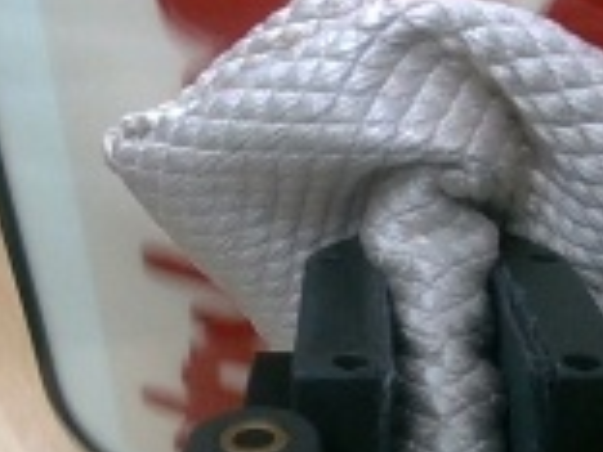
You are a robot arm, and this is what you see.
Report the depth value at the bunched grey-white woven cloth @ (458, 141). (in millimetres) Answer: 89 mm
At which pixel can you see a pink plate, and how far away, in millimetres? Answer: Not visible
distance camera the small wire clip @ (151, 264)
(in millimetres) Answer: Not visible
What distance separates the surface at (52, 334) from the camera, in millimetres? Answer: 173 mm
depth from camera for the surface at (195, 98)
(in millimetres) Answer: 93 mm
